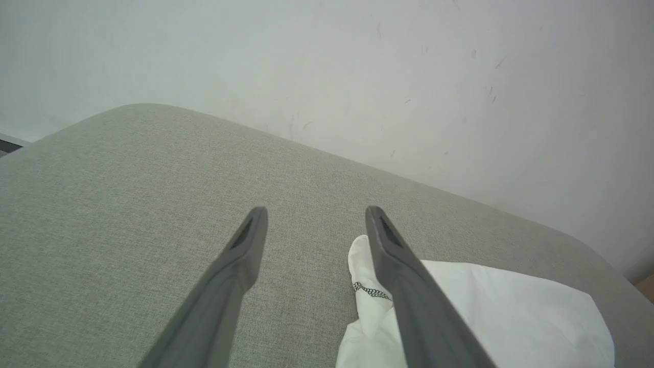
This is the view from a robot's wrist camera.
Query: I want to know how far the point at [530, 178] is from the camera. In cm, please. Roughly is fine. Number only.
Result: 65
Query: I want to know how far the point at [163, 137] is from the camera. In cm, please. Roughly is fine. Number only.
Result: 35
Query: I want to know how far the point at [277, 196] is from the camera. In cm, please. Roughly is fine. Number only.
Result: 30
